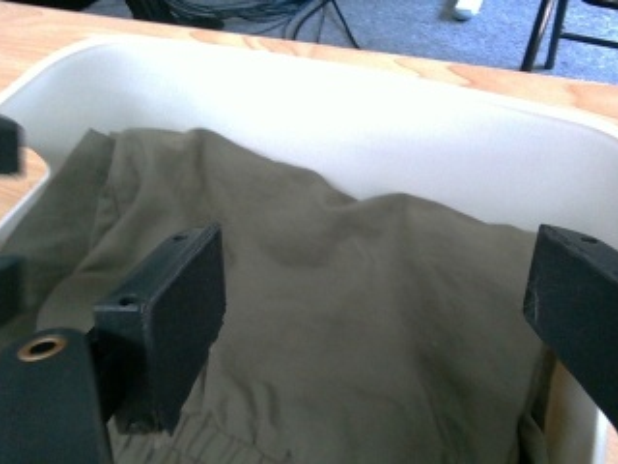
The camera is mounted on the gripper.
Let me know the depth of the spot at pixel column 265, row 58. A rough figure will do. It's about 0.19 meters away.
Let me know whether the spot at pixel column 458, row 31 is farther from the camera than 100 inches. nope
